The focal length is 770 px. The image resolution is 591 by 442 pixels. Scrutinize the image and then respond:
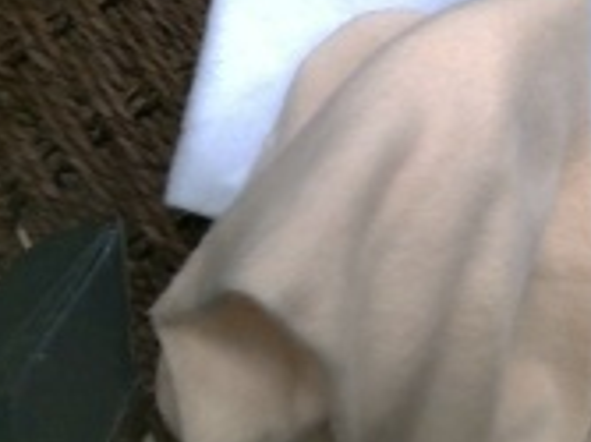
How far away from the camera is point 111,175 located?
172 millimetres

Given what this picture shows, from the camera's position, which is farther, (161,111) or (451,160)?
(161,111)

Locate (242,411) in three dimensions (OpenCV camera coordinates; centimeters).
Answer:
(-0.8, 2.8, 11.2)

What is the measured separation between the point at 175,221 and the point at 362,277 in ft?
0.258

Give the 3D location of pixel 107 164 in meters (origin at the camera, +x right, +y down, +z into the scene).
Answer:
(-0.041, -0.013, 0.172)

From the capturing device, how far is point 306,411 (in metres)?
0.112

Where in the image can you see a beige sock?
[415, 341]

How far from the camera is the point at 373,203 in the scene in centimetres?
9.9

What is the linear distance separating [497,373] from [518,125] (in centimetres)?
3.8

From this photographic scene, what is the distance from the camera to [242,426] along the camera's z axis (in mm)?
112

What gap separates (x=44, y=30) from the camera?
0.577 feet

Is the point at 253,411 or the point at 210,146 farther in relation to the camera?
the point at 210,146

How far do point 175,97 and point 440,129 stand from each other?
84 millimetres

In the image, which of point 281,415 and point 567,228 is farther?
point 567,228

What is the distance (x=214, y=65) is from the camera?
15.6 centimetres

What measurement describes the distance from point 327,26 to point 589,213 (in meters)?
0.063

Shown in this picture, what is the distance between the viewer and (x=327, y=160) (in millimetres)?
99

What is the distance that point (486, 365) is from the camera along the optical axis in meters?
0.115
